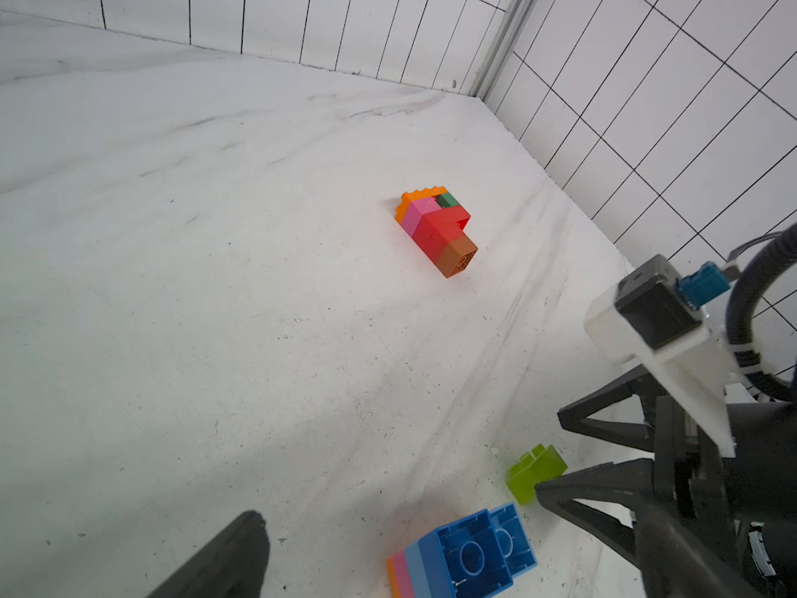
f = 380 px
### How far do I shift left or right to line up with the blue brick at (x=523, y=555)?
Right 1.7 inches

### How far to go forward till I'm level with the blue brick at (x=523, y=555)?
2.5 inches

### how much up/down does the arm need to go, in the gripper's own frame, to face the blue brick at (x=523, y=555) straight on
Down 4.5 inches

